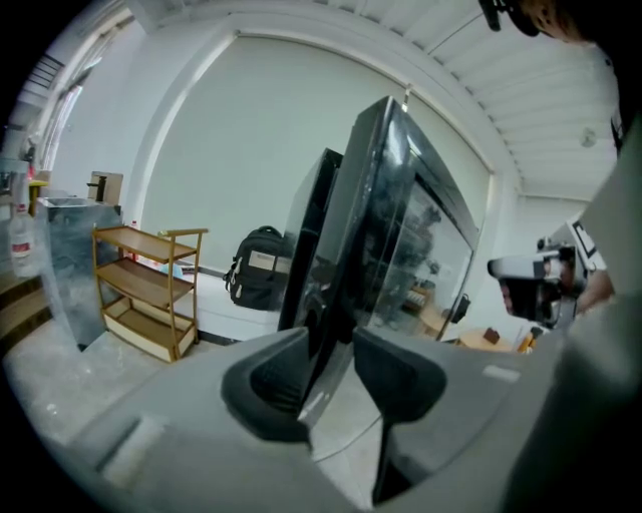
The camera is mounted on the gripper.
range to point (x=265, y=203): 1.012 m
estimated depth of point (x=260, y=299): 0.859 m
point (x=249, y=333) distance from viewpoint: 0.943 m
